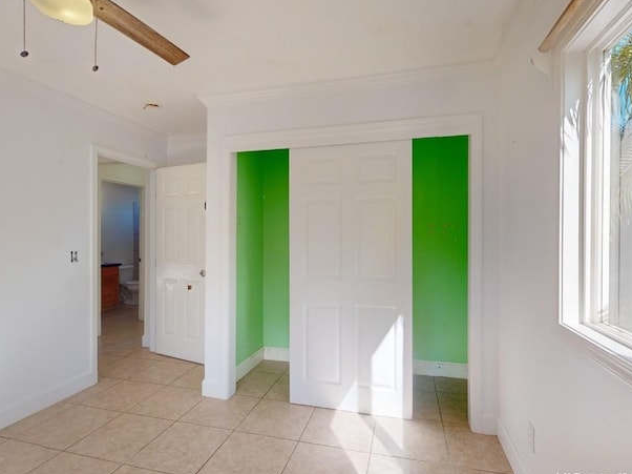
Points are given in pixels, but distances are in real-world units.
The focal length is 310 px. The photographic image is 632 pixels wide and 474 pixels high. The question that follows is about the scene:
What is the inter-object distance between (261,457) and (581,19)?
255 cm

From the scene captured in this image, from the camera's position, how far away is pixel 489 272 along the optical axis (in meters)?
2.08

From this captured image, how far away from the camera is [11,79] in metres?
2.23

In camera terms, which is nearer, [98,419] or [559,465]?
[559,465]

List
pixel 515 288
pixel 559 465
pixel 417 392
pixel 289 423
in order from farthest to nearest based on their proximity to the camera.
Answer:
pixel 417 392 → pixel 289 423 → pixel 515 288 → pixel 559 465

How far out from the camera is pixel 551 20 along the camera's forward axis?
4.29 feet

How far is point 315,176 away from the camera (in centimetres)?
245

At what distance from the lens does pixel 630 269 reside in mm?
1046

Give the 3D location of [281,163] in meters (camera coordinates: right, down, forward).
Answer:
(-0.36, -0.77, 3.25)

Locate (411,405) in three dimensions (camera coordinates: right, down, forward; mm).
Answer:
(693, 1226, 2275)

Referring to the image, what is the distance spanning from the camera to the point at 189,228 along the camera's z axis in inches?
131

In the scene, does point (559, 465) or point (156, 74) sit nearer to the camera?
point (559, 465)

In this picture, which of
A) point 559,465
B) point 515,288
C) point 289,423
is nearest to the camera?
point 559,465

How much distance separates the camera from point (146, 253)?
3.77 m

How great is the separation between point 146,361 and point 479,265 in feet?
11.1

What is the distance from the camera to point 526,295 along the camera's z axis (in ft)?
5.30

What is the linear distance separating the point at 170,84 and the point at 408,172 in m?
1.97

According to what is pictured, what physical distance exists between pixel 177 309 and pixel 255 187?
160cm

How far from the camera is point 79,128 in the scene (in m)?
2.72

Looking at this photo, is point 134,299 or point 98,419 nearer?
point 98,419

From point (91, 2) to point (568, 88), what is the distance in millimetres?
1876

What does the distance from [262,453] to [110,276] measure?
474cm

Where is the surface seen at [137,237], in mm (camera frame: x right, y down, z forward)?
(-3952, -2, 6844)
